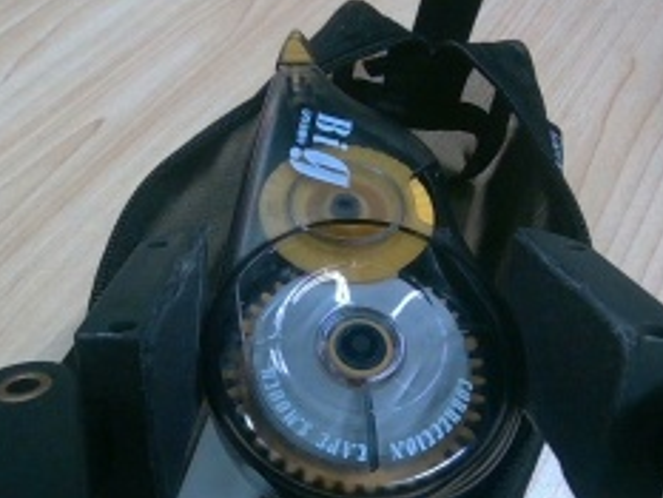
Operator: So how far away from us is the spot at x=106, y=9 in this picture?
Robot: 26.8 cm.
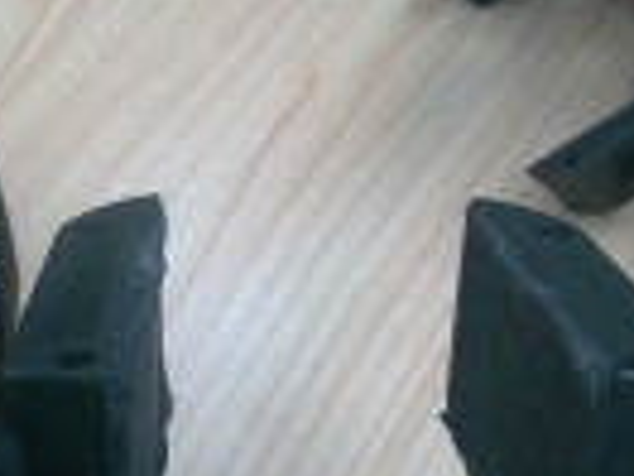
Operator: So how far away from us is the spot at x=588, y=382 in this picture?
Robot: 7.9 cm.
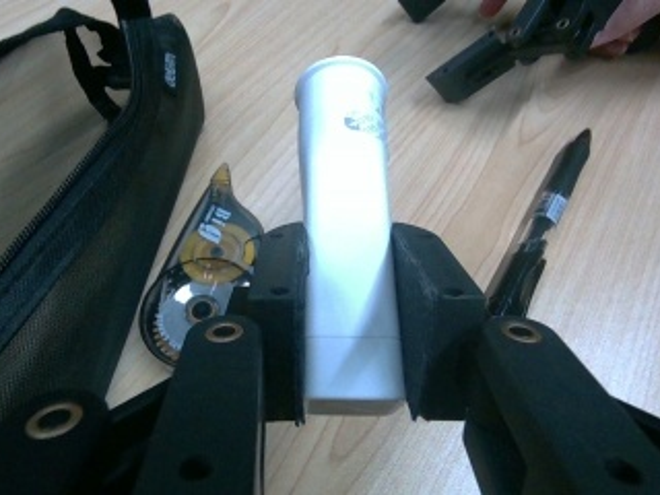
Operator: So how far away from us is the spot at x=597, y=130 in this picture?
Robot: 25.1 cm.
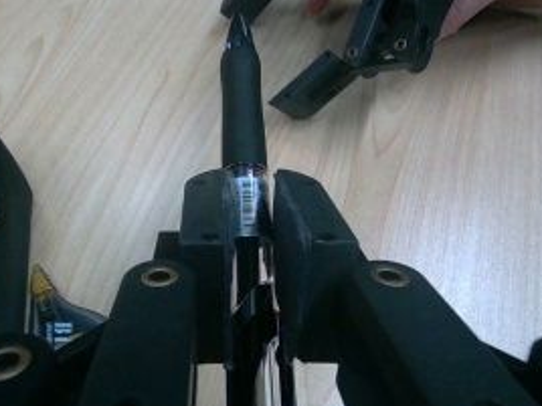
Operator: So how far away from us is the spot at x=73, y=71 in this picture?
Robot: 25.2 cm.
